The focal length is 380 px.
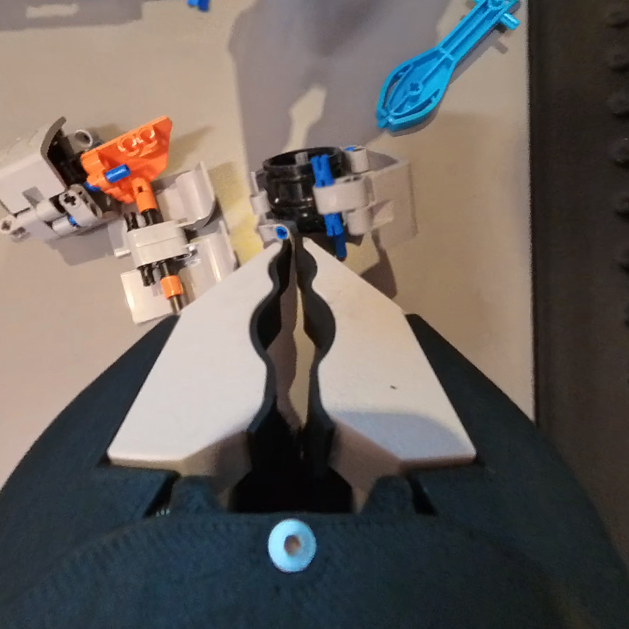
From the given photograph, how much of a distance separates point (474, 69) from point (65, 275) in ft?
0.703

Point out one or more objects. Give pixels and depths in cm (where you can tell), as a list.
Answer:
- black ring [292,189]
- orange wedge panel [142,154]: 14.5 cm

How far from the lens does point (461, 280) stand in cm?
17.0

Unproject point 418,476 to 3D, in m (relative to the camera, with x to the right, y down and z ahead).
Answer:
(0.016, 0.025, 0.065)

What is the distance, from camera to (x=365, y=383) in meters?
0.079

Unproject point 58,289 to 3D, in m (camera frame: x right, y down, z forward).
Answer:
(-0.114, -0.012, 0.163)

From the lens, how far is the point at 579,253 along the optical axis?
6.11 inches

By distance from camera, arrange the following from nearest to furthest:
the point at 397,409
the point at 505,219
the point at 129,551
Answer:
the point at 129,551 → the point at 397,409 → the point at 505,219

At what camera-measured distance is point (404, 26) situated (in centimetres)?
18.0

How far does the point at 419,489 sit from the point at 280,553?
23 millimetres

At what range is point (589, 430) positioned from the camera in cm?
14.9

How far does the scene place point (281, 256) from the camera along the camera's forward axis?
0.391 feet

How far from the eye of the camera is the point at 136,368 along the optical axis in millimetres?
80

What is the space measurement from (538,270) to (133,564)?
173 mm

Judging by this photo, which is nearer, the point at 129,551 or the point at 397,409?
the point at 129,551

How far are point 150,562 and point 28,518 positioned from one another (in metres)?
0.022

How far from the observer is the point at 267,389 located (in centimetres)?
7.7
